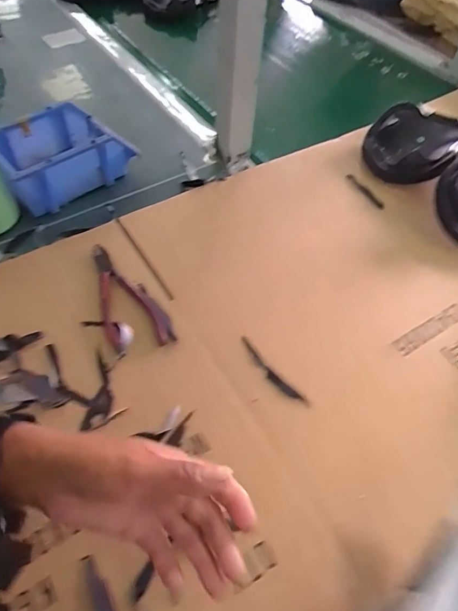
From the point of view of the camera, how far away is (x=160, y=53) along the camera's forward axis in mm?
1070

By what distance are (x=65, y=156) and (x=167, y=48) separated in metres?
0.690

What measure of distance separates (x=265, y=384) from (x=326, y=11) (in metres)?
1.044

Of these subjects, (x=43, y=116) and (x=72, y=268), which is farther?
(x=43, y=116)

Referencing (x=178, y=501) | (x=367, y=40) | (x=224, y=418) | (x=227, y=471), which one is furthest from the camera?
(x=367, y=40)

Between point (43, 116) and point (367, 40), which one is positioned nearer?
point (43, 116)

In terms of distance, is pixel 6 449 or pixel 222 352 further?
pixel 222 352

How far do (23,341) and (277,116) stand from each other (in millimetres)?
843

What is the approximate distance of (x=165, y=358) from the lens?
17.58 inches

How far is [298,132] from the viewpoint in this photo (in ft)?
3.404

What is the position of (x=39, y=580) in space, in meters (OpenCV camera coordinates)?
(-0.144, 0.208, 0.335)

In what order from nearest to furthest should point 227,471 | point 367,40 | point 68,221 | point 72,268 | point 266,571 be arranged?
point 227,471 → point 266,571 → point 72,268 → point 68,221 → point 367,40

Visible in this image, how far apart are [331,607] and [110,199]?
0.517 m

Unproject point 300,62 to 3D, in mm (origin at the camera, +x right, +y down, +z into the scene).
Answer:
(167, -565, 990)

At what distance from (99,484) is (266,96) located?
999 millimetres

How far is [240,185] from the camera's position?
0.612 metres

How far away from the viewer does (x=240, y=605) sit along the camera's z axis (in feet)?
1.093

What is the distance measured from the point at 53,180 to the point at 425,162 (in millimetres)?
502

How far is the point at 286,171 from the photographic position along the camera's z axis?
630 millimetres

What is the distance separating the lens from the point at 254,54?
20.97 inches

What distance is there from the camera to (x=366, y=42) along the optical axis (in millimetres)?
1028

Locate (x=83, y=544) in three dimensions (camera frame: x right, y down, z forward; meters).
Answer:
(-0.115, 0.189, 0.350)

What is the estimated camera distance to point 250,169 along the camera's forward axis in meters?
0.628
